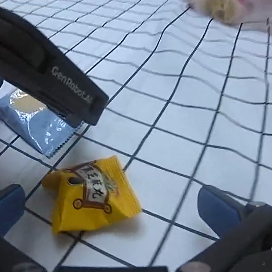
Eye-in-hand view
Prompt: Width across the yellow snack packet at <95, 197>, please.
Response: It's about 4.9 centimeters across.

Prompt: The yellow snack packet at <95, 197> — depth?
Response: That's 16.4 centimeters.

